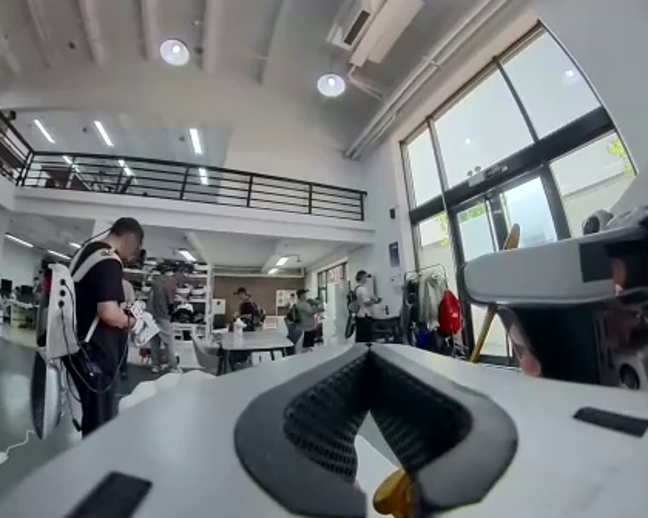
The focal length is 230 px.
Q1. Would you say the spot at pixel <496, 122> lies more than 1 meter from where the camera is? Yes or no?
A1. Yes

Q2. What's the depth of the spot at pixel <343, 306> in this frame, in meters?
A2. About 4.786 meters

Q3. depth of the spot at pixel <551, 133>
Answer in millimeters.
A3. About 1680 millimeters

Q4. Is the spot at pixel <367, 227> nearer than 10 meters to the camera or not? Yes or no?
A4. Yes

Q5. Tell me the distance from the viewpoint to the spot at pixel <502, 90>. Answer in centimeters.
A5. About 221.9 centimeters

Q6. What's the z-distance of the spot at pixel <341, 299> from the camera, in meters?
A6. About 4.826 meters

